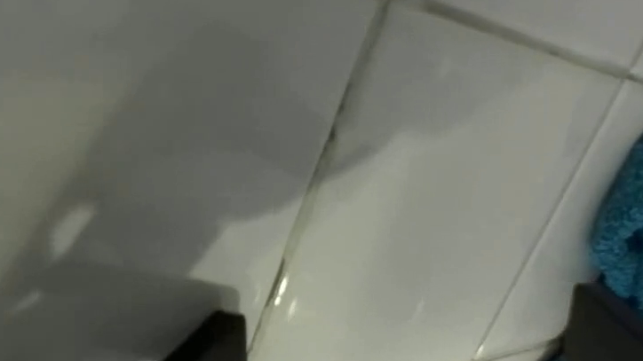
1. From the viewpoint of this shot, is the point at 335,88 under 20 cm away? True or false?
True.
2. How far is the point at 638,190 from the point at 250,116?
15.8 cm.
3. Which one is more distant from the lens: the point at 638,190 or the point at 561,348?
The point at 561,348.
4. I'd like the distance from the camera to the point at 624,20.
18.9 cm.
